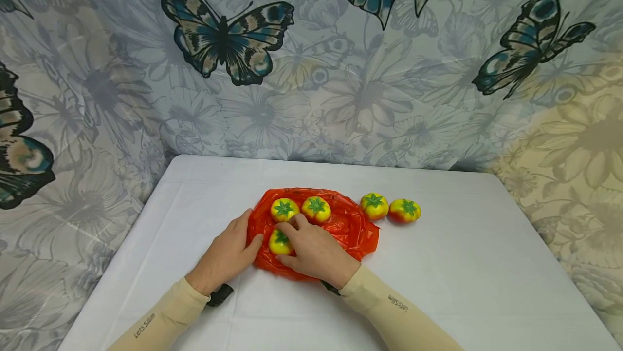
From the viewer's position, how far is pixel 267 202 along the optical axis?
536 millimetres

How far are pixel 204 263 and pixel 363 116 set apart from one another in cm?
50.0

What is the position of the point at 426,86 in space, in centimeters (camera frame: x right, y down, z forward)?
(26.2, -21.2, 48.8)

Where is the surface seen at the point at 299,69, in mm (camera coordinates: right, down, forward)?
(-11, -258, 499)

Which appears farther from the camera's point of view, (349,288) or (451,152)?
(451,152)

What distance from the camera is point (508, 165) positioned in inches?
26.38

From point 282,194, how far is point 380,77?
0.371m

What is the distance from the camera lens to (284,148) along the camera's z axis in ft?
2.196

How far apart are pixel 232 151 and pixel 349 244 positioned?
0.442 m

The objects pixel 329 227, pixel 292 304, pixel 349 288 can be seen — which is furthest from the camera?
pixel 329 227

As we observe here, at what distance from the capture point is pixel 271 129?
61.2 cm

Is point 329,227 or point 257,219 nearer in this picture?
point 257,219

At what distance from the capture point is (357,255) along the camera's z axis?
463mm

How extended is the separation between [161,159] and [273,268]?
1.608 ft

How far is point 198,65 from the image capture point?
1.486ft

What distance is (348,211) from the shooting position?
559mm

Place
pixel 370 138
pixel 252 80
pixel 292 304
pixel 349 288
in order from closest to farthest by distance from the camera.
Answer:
pixel 349 288
pixel 292 304
pixel 252 80
pixel 370 138

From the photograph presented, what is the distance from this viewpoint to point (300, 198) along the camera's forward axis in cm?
58.3

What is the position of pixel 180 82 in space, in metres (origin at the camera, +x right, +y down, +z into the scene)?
(-0.271, -0.226, 0.499)

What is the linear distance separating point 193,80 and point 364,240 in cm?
53.3

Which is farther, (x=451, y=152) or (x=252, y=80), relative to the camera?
(x=451, y=152)

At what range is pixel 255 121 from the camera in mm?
583

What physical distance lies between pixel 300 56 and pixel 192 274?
1.641ft
